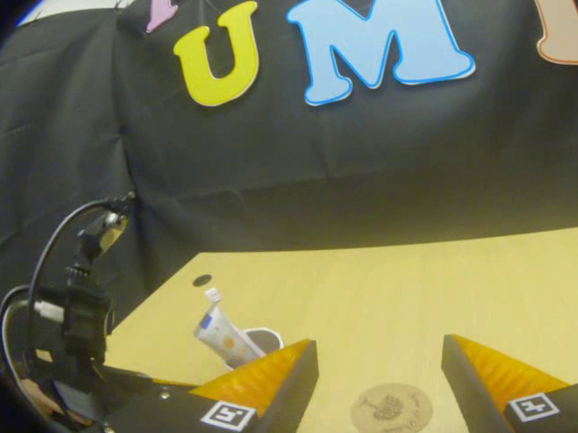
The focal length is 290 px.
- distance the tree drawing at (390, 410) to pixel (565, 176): 54 centimeters
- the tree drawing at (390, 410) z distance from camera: 23 centimeters
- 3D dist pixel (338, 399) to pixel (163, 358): 34 centimeters
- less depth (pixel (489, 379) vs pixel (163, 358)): Pixel (489, 379)
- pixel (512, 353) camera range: 22 centimeters
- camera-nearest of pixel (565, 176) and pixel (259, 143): Pixel (565, 176)
